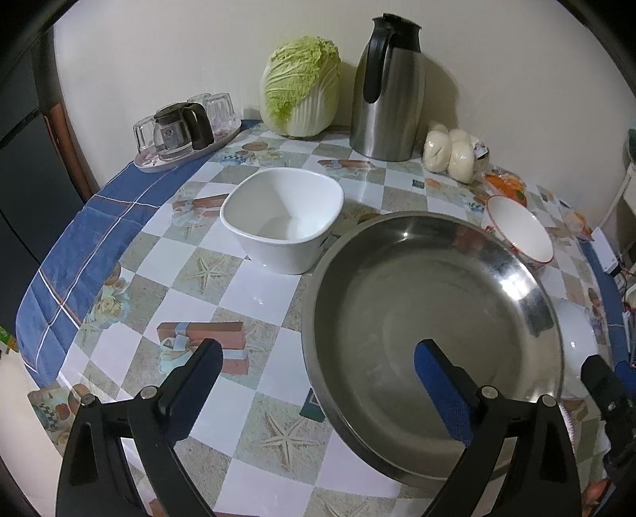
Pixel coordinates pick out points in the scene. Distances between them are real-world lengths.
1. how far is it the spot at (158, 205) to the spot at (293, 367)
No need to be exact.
Best guess: 32 cm.
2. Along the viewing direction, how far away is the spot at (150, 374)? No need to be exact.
18 cm.
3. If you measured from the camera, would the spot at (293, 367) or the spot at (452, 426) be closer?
The spot at (452, 426).
